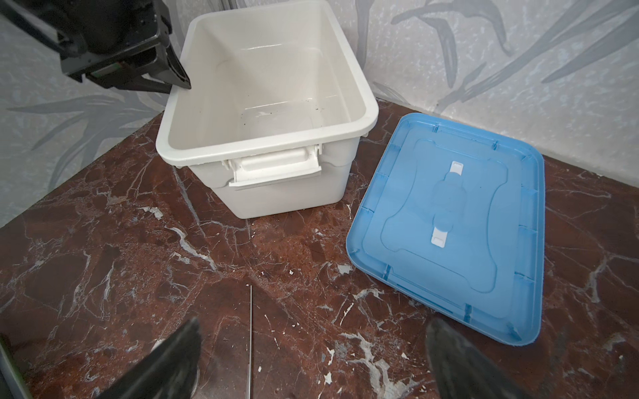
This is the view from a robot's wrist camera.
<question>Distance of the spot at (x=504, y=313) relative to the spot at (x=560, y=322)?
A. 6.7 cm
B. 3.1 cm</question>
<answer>A. 6.7 cm</answer>
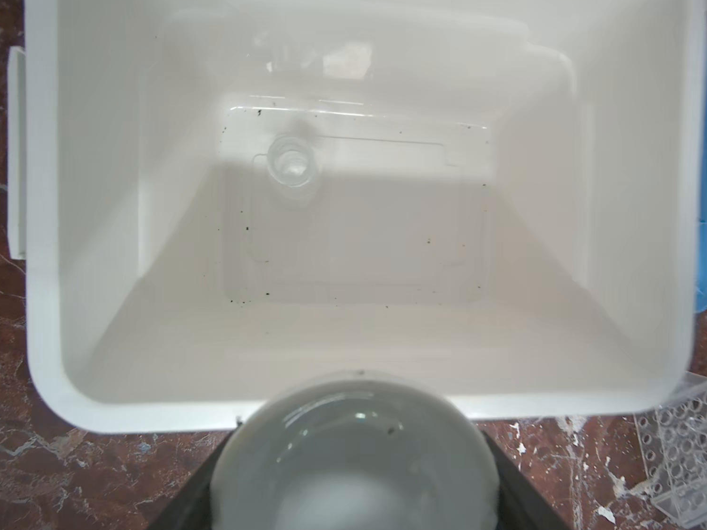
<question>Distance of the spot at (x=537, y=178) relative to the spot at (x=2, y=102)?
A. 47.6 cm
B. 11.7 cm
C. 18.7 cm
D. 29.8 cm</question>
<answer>A. 47.6 cm</answer>
